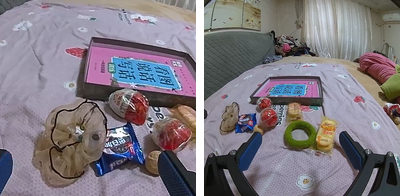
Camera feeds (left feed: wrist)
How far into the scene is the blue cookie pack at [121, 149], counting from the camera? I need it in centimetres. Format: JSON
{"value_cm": 25.4}
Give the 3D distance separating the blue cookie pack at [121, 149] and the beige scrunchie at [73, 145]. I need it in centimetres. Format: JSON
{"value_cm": 6.9}
